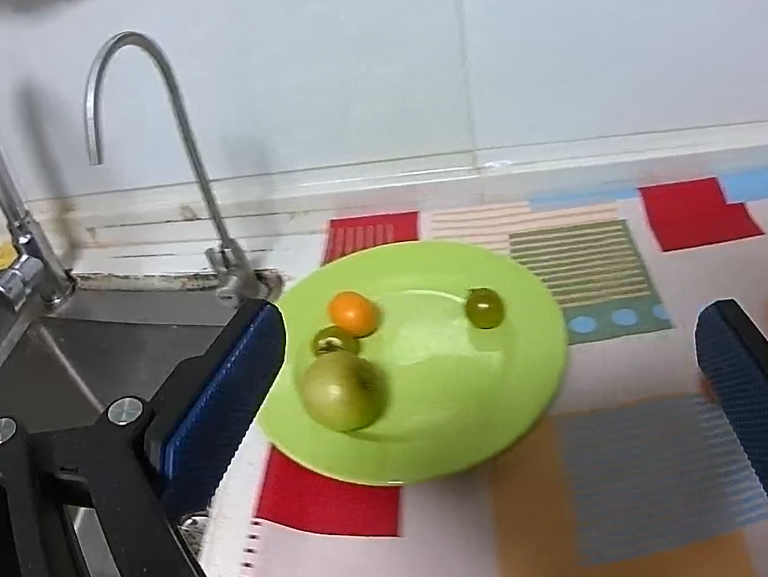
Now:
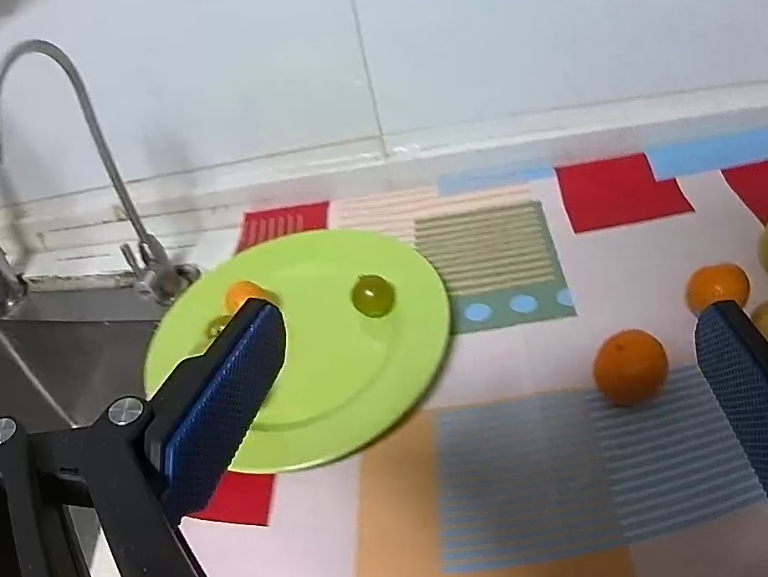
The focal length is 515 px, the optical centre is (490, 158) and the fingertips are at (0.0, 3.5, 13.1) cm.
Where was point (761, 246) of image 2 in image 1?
out of view
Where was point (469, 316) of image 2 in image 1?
[575, 329]
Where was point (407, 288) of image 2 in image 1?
[515, 301]
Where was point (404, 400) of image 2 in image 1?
[533, 409]
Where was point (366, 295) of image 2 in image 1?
[480, 307]
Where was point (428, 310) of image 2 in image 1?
[541, 323]
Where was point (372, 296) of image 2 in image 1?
[486, 308]
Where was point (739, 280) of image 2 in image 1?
out of view
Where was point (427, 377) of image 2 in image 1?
[551, 389]
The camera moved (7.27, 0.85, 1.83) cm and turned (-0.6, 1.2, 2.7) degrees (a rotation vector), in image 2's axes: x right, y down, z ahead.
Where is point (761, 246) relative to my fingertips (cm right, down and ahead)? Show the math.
Same point in image 1: out of view, so can't triangulate
Depth ≈ 31.9 cm
Right of the camera ≈ 18.8 cm
Down from the camera ≈ 6.1 cm
Offset = (right, down, depth) - fingertips = (18.8, 6.1, 31.9) - (0.0, 3.5, 13.1) = (18.8, 2.6, 18.8) cm
Is that point where the fingertips would close? no
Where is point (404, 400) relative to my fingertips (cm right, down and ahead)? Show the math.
Same point in image 1: (533, 409)
Lens distortion: too large to triangulate
Depth ≈ 25.5 cm
Right of the camera ≈ -4.7 cm
Down from the camera ≈ 13.1 cm
Offset = (right, down, depth) - fingertips = (-4.7, 13.1, 25.5) - (0.0, 3.5, 13.1) = (-4.7, 9.6, 12.4) cm
Is that point where the fingertips would close? no
